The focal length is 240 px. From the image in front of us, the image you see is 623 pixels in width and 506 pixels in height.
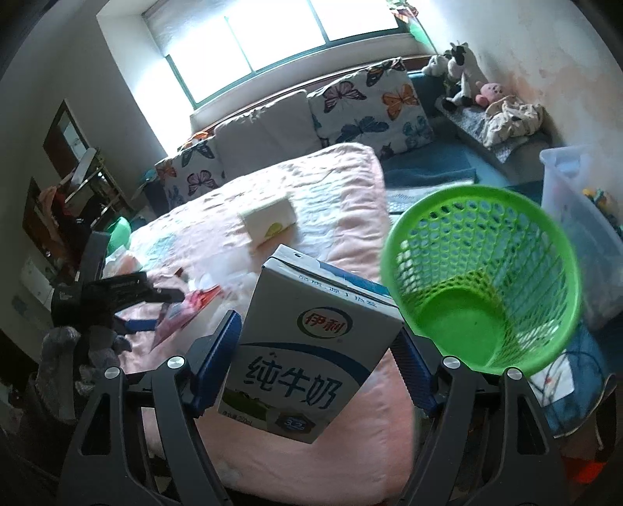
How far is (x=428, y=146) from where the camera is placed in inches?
40.37

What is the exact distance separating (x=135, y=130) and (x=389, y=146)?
1799mm

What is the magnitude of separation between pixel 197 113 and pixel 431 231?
2272mm

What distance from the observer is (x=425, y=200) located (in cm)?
30.3

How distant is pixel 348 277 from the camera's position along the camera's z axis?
113 millimetres

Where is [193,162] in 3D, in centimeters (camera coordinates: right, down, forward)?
(-72.0, -53.4, 124.2)

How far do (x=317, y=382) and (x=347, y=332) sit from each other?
33mm

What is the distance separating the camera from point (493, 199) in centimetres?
27.6

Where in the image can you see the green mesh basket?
(483,288)

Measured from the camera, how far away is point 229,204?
57.4 centimetres

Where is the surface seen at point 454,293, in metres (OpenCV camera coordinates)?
(0.290, 0.088, 0.426)

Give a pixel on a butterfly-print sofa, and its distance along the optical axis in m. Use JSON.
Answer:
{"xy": [366, 105], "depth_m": 0.989}

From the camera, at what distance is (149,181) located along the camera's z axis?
144.8cm

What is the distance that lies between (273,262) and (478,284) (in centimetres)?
45.7

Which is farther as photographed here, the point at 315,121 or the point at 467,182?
the point at 315,121

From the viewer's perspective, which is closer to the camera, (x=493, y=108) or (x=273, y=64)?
(x=493, y=108)

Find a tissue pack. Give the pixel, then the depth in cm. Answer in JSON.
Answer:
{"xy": [269, 222], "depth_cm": 36.7}

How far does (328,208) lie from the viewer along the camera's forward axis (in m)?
0.404

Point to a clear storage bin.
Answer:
[576, 218]

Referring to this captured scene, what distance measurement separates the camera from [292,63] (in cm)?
147.1

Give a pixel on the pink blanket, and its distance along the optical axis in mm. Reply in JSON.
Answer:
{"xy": [312, 195], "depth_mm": 456}

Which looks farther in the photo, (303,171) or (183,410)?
(303,171)
